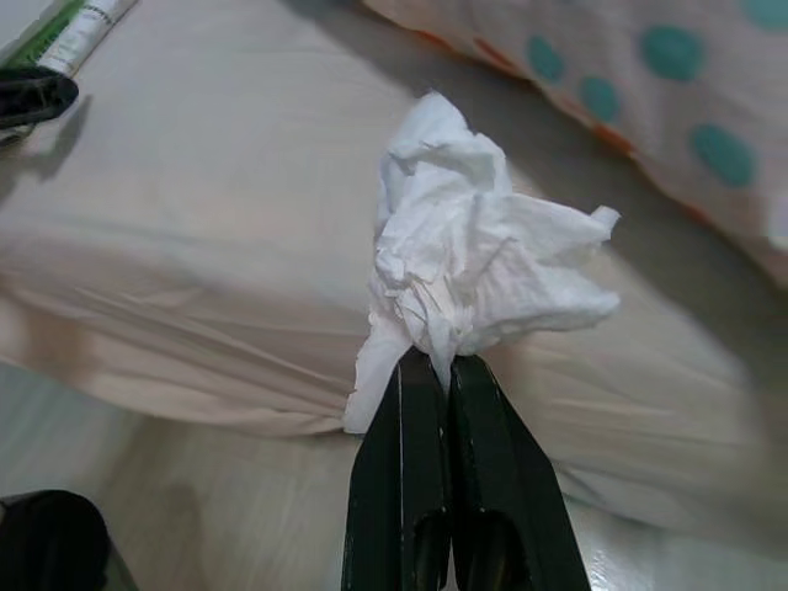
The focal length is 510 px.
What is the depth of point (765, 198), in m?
0.129
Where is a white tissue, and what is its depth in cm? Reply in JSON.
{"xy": [477, 259], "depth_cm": 10.1}
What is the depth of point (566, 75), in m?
0.163
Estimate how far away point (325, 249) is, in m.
0.233
